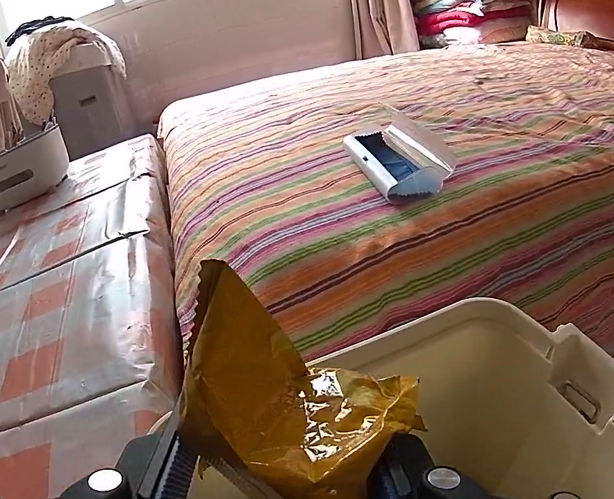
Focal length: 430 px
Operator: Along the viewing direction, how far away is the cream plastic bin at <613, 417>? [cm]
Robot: 15.5
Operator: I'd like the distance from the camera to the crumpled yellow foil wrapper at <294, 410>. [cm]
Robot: 9.3
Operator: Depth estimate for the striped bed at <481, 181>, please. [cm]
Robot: 37.6
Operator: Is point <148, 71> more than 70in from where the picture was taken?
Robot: Yes
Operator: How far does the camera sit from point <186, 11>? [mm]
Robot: 2325
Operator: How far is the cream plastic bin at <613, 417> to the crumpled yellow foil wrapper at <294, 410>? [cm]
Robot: 16.9
